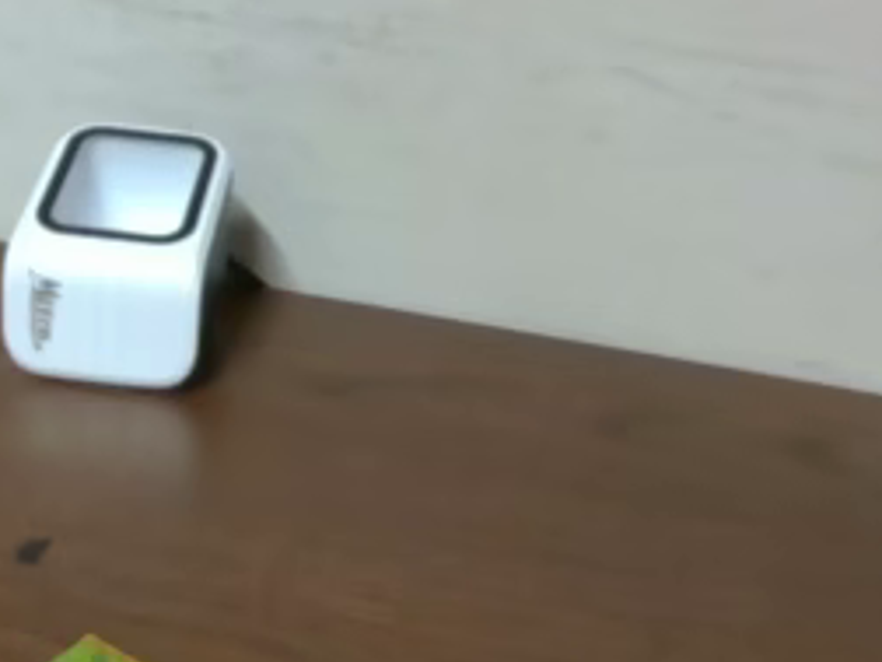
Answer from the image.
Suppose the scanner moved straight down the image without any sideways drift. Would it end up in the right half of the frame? No
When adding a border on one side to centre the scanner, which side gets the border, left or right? Left
